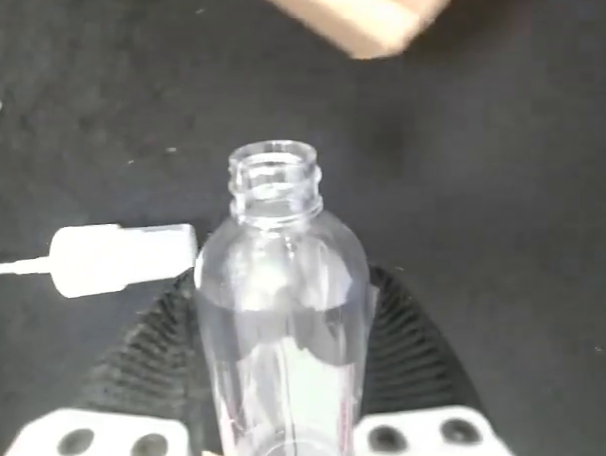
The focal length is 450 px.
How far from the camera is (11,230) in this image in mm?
157

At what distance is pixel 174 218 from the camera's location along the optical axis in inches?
6.16

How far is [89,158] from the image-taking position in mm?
149

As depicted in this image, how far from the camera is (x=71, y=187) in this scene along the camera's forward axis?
0.15m

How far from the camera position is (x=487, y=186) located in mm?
157

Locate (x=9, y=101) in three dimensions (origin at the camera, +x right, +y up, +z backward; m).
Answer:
(-0.093, 0.040, -0.144)

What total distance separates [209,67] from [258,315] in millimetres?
83

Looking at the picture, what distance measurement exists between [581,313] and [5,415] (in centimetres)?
22.8

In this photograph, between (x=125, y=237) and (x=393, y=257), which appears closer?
(x=125, y=237)

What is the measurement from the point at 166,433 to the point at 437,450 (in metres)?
0.05

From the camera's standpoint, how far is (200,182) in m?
0.15

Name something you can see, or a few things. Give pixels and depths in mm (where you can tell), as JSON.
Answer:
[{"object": "clear bottle", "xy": [275, 187]}, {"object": "black cloth", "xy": [508, 168], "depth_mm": 155}]

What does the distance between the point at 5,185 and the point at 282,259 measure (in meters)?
0.11

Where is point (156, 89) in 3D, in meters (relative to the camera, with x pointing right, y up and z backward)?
(-0.047, 0.044, -0.144)

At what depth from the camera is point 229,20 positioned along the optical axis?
139mm

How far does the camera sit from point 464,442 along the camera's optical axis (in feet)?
0.26

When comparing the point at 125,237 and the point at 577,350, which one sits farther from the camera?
the point at 577,350
